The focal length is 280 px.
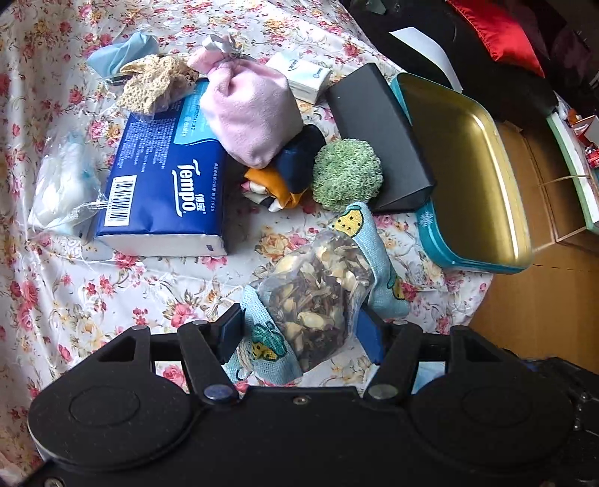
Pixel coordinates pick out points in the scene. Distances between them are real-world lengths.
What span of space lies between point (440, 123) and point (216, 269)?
0.39 metres

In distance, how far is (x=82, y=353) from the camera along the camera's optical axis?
0.18 metres

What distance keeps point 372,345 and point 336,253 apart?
0.05m

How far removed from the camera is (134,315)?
20.0 cm

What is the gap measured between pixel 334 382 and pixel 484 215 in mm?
311

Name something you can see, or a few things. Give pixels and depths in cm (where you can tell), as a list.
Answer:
- light-blue cloth sachet (318, 285): 13.7 cm
- blue Tempo tissue pack (169, 180): 17.8 cm
- small white tissue packet (300, 75): 27.8 cm
- pink plush pouch (251, 112): 17.2 cm
- green knitted ball (346, 174): 21.7 cm
- clear plastic bag (60, 184)

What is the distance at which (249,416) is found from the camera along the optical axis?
0.171ft

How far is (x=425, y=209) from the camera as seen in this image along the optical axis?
27.2 cm

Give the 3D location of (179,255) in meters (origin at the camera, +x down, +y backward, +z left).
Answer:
(0.009, -0.214, 0.101)

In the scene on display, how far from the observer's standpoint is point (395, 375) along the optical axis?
0.07 metres

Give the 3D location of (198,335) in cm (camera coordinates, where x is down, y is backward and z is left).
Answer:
(3.2, -8.9, 3.6)

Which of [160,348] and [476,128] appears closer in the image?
[160,348]

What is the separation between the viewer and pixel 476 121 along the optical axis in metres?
0.40

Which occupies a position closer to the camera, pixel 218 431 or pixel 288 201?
pixel 218 431

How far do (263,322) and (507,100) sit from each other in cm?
142.1

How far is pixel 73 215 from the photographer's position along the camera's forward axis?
157 millimetres

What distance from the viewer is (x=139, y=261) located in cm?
21.3
